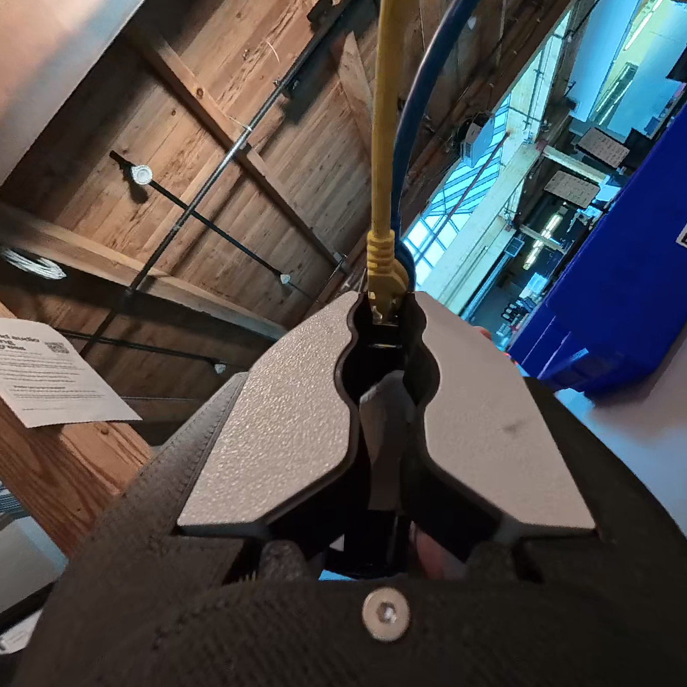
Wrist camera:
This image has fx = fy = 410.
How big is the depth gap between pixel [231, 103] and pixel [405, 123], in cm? 300.5 centimetres
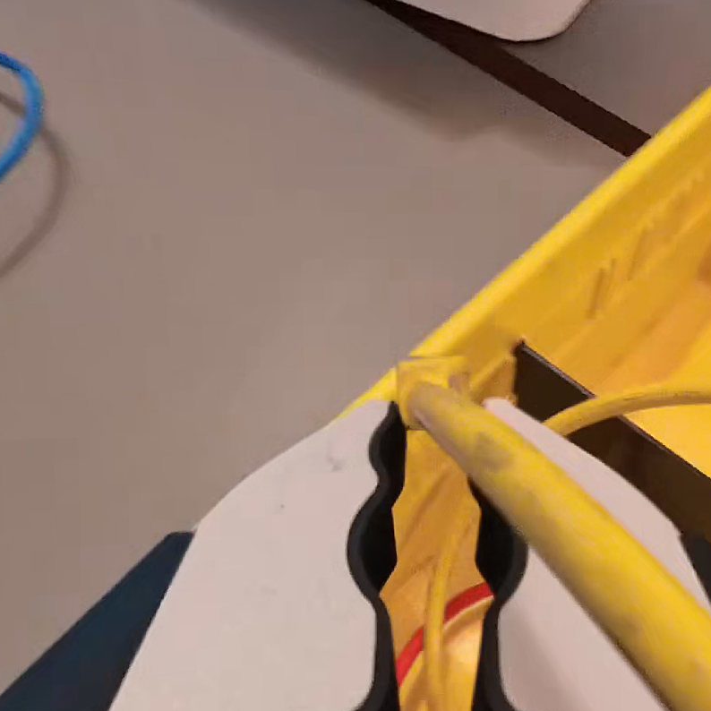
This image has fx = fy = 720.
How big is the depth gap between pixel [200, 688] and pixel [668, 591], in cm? 2.1 centimetres
